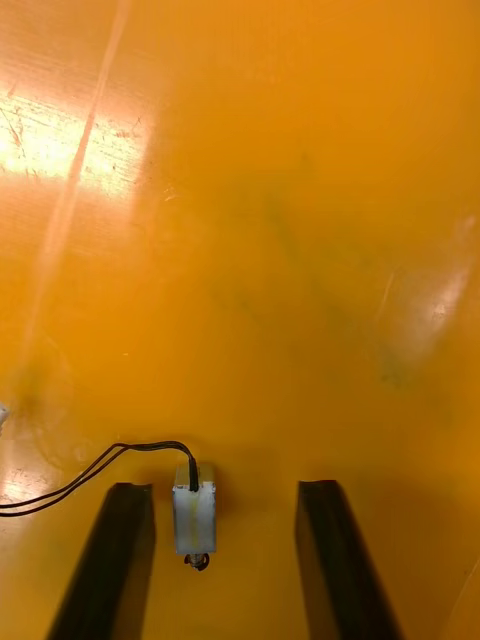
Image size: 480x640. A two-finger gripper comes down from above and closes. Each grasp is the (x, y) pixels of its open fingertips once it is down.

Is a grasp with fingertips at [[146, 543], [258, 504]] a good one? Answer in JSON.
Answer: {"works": true}

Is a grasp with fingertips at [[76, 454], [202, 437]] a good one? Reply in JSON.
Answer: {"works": false, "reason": "slips"}

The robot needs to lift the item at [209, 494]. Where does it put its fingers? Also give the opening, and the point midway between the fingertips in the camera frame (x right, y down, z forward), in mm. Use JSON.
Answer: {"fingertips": [[131, 496], [253, 490]], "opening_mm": 34, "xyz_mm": [-10, 51, 110]}

